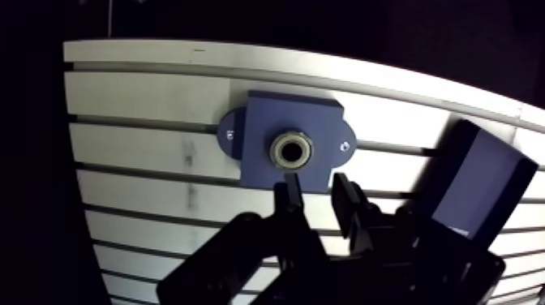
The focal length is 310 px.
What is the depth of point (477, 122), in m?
0.261
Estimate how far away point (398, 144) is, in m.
0.279
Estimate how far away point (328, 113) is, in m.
0.234
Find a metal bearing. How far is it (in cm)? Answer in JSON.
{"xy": [292, 148], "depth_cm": 24.2}
